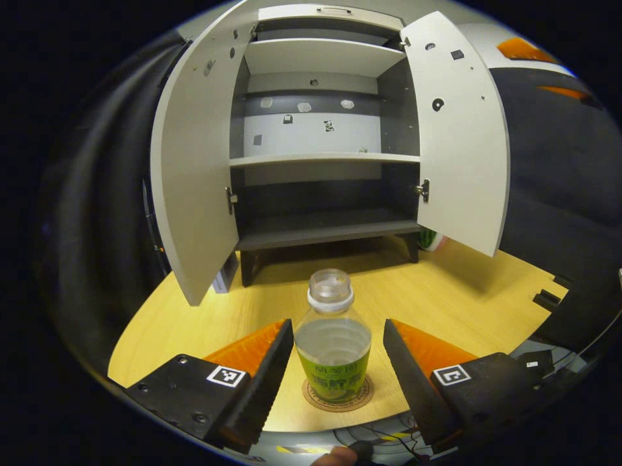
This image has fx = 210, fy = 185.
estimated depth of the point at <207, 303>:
15.9 in
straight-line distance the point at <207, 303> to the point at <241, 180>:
14.7 in
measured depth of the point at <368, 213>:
24.0 in
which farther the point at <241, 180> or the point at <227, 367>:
The point at <241, 180>
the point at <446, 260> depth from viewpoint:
19.7 in
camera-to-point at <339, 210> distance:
25.8 in
